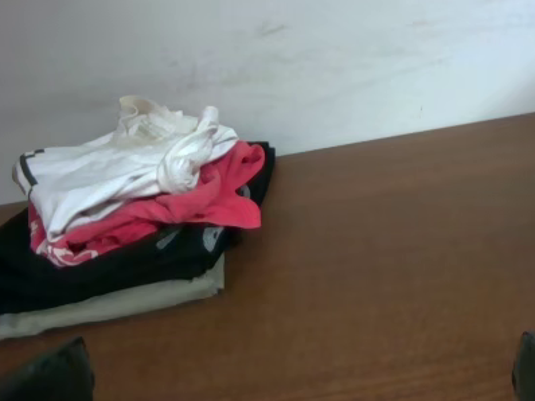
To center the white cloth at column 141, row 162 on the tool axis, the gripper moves 15 cm left and 7 cm down.
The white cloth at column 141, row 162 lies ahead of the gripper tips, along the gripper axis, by 30 cm.
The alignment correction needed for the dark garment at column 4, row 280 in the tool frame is 27 cm left and 16 cm down.
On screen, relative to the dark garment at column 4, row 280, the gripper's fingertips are lower.
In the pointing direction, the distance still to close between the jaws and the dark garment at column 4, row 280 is 24 cm.
